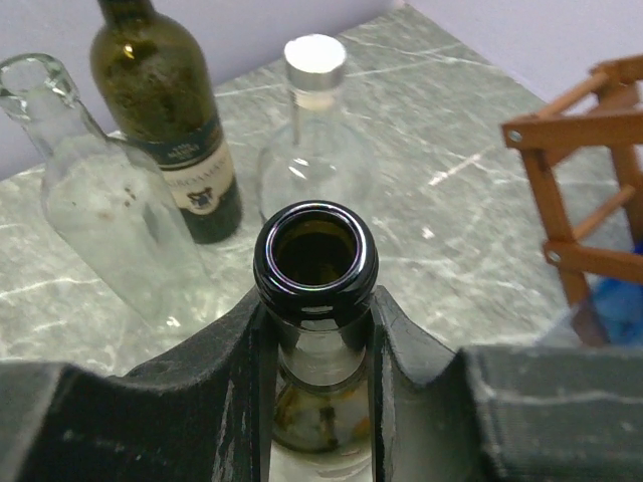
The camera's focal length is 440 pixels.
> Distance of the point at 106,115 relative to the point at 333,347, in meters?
0.511 m
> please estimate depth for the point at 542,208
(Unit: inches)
13.1 in
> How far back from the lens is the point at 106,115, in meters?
0.522 m
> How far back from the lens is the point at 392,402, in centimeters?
8.0 cm
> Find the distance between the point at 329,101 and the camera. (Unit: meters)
0.249 m
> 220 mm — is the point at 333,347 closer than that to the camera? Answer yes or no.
yes
